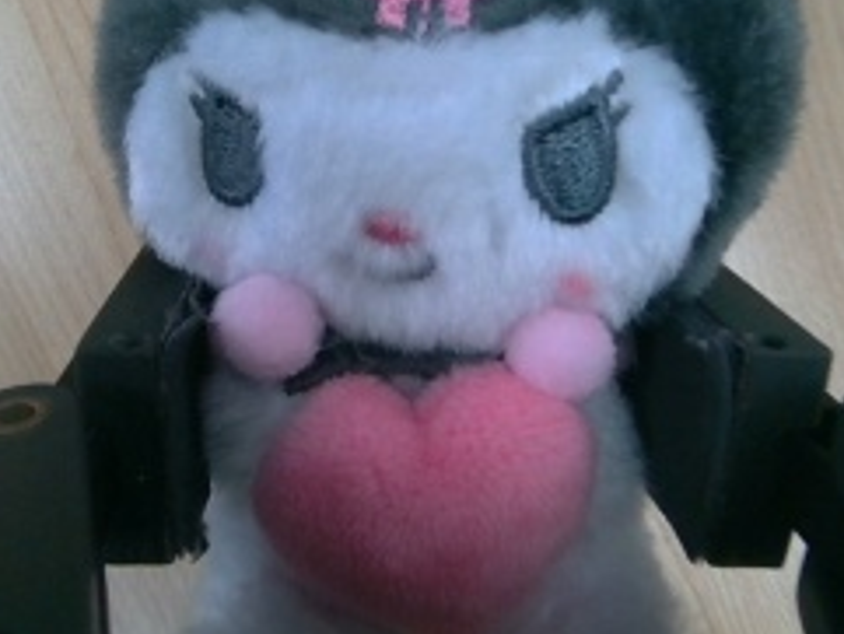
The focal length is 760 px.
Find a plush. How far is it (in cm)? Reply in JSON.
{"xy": [453, 40], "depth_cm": 6.2}
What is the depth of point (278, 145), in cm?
6.5
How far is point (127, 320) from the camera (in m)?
0.072
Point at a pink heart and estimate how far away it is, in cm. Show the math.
Pixel: (422, 495)
Edges: (298, 415), (552, 562)
Size in pixels = sqrt((552 - 298)**2 + (562 - 415)**2) = 293 px
Actual size ~ 2.4 cm
Distance from the camera = focal length * actual size / size in pixels = 760 * 2.4 / 293 = 6.2 cm
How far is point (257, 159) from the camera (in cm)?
6.6
